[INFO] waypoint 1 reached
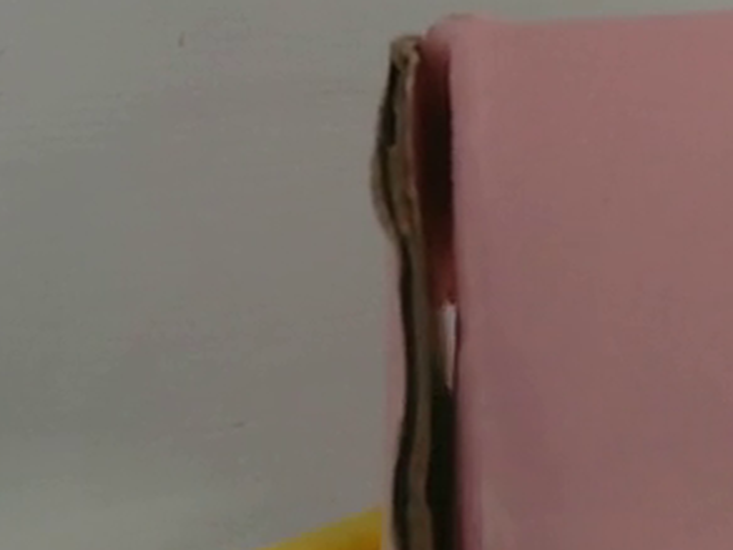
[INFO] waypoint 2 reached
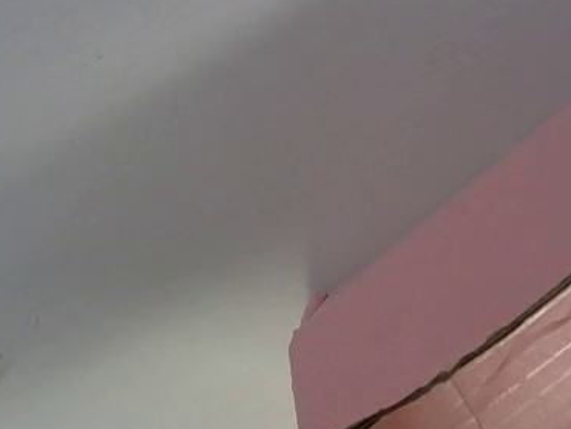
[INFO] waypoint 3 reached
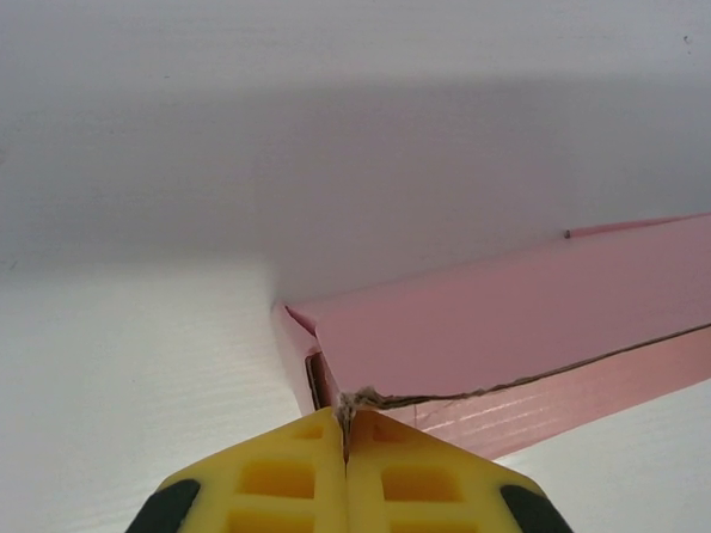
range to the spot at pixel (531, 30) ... 228 mm.
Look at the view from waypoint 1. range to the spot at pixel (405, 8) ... 267 mm.
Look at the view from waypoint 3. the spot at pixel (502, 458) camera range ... 221 mm.
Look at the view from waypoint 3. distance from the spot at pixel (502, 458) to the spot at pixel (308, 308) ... 116 mm.
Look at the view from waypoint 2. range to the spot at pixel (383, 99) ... 203 mm.
